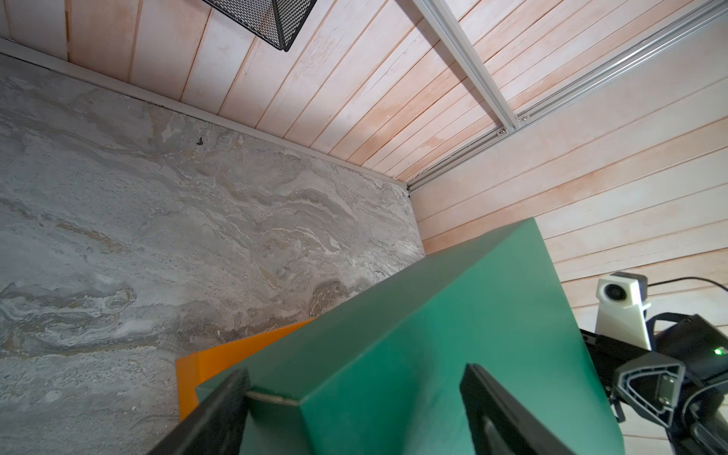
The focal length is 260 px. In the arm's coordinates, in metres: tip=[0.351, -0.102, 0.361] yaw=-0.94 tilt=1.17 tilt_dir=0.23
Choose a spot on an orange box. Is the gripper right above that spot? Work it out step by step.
Orange box: pixel (203, 364)
Where the gripper would land: (358, 376)
Error right in the image: about 0.003 m
Error up in the image: about 0.020 m
Image right, in the arm's axes = (cos(yaw), sin(yaw)) = (cos(-0.94), sin(-0.94)) = (0.590, -0.808)
Image up, in the arm's axes = (-sin(yaw), cos(yaw)) = (0.808, 0.590)
Move = error right * image right + error up * image up = 0.003 * (0.590, -0.808) + 0.020 * (0.808, 0.590) = (0.018, 0.009) m
New position = tip + move = (0.351, -0.102) + (0.018, 0.009) = (0.369, -0.093) m
Length of the move = sqrt(0.018^2 + 0.009^2) = 0.02012 m
Lined up (within 0.02 m)? 0.02012 >= 0.02, so no
